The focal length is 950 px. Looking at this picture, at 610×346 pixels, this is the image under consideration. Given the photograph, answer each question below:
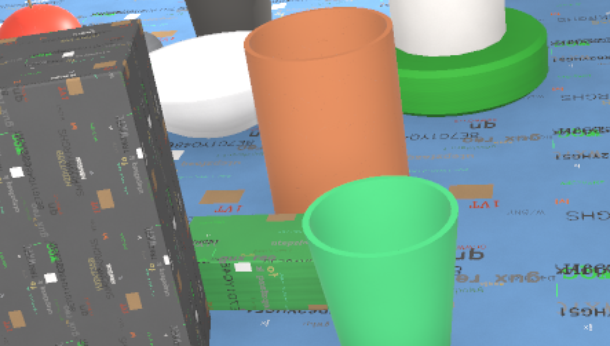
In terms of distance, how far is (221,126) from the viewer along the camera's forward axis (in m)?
0.652

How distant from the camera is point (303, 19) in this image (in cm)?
54.6

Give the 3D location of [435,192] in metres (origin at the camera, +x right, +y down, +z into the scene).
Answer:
(0.057, 0.008, 0.415)

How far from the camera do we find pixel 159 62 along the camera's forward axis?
734mm

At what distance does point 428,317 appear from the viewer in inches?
15.65

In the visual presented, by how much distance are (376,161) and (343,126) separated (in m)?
0.031

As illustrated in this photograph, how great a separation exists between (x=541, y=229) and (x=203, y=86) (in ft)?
1.060

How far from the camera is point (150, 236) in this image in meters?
0.391

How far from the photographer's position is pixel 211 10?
0.750m

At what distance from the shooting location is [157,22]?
3.097ft

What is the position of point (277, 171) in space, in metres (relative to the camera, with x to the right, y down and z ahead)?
(-0.015, -0.001, 0.524)

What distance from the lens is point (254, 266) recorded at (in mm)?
477
